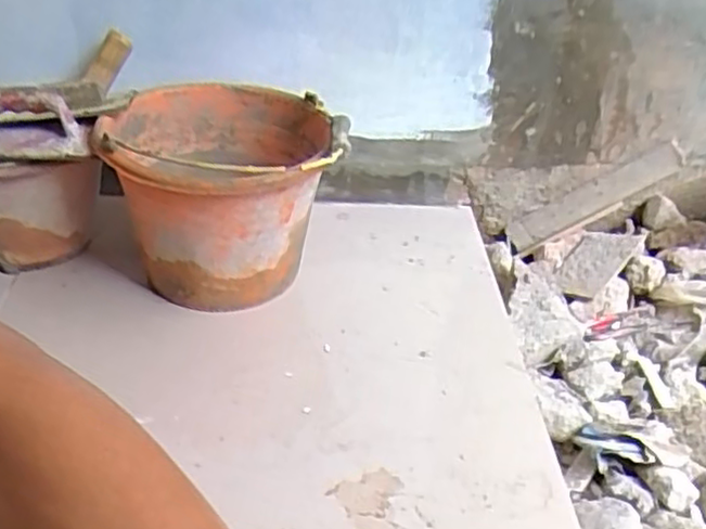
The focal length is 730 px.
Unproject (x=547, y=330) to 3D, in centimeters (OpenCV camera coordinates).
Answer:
(24.9, 8.4, 94.7)

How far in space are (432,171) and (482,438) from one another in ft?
1.621

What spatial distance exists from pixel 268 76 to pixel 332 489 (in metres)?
0.580

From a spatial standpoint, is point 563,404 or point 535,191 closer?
point 563,404

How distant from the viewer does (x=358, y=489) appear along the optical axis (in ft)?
2.176

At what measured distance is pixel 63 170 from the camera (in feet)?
2.825

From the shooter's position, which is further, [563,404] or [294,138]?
[294,138]

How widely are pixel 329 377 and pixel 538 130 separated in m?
0.520

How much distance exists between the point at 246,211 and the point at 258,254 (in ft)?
0.233

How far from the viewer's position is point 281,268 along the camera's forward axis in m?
0.876

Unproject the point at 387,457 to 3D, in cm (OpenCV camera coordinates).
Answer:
(3.3, 18.6, 69.8)

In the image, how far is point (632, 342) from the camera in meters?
0.970

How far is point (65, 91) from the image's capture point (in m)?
0.864

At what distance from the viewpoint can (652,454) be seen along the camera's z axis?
2.503 ft

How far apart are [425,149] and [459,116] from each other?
2.65 inches

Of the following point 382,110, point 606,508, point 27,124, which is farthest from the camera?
point 382,110

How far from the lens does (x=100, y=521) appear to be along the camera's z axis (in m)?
0.298

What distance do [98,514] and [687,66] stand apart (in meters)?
1.015

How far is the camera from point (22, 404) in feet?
0.975

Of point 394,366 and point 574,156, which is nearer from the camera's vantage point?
point 394,366

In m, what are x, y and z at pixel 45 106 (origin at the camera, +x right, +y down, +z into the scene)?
(-0.343, -0.175, 0.817)

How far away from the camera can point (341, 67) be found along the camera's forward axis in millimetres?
1004

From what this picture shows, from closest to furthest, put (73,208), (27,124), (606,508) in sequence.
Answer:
(606,508) → (27,124) → (73,208)
